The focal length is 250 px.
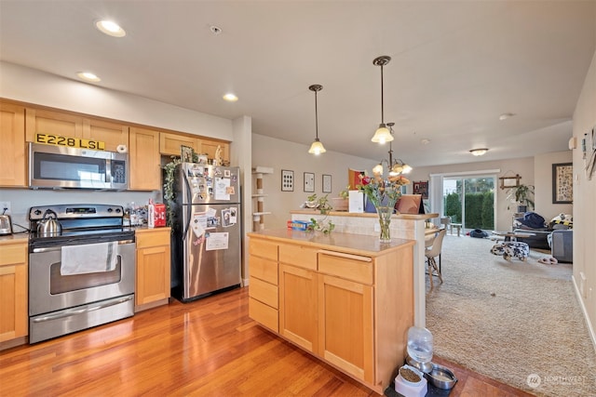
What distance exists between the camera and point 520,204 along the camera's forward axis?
7121mm

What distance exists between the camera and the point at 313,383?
1.71m

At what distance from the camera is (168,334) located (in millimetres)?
2346

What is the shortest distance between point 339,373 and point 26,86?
3.65m

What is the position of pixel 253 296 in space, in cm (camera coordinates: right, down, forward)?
(-43, 95, 243)

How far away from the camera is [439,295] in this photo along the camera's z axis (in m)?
3.15

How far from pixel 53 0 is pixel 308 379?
294cm

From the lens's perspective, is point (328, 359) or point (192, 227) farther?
point (192, 227)

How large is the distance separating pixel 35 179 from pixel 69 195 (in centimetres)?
40

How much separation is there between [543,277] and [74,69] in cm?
646

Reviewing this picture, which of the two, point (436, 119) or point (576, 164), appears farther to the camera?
point (436, 119)

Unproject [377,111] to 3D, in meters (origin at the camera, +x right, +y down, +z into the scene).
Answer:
(1.09, -1.20, 3.42)

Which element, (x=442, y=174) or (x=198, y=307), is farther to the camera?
(x=442, y=174)

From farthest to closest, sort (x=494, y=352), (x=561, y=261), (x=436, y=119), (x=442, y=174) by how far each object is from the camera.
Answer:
(x=442, y=174), (x=561, y=261), (x=436, y=119), (x=494, y=352)

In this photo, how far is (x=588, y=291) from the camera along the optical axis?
7.84 ft

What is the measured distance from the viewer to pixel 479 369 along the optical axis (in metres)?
1.81

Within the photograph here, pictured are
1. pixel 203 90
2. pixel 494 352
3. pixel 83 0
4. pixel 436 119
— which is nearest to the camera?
pixel 83 0

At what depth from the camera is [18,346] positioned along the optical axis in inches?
84.3

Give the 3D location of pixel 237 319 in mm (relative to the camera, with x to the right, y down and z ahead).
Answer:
(-633, 1276, 2641)

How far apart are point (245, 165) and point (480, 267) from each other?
4.42 meters

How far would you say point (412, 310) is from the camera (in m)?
1.97

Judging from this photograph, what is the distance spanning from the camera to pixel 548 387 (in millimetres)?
1632

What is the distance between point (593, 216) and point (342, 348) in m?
2.36
